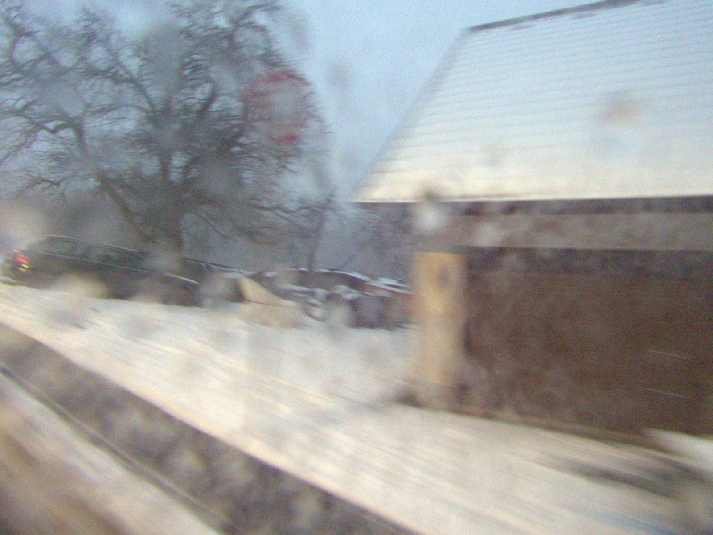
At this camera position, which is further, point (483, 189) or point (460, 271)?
point (460, 271)

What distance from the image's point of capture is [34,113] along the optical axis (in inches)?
503

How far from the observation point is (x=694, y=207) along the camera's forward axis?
4.50 meters

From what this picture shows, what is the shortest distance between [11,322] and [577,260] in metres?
8.01

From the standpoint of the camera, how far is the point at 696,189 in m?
4.00

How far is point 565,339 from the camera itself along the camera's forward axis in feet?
17.6

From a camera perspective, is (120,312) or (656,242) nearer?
(656,242)

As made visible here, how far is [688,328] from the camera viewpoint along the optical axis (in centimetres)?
475

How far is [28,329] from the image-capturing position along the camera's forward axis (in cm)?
650

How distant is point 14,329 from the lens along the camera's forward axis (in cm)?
660

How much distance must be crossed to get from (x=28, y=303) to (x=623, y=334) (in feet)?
31.0

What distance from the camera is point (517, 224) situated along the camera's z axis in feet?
18.0

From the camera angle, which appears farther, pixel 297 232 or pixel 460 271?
pixel 297 232

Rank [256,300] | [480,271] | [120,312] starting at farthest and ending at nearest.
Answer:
[256,300]
[120,312]
[480,271]

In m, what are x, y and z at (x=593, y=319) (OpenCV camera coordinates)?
(2.94, 0.62, 5.24)

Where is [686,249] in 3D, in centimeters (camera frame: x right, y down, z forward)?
(375, -19, 476)

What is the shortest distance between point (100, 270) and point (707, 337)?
1210 centimetres

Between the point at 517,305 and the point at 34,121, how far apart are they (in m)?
14.6

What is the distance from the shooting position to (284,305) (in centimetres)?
1043

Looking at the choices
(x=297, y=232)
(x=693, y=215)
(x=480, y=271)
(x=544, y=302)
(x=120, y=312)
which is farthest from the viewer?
(x=297, y=232)

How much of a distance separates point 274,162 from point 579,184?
3.24 meters

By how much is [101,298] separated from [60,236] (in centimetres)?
178

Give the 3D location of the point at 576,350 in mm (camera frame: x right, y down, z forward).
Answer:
(2745, 991, 5278)
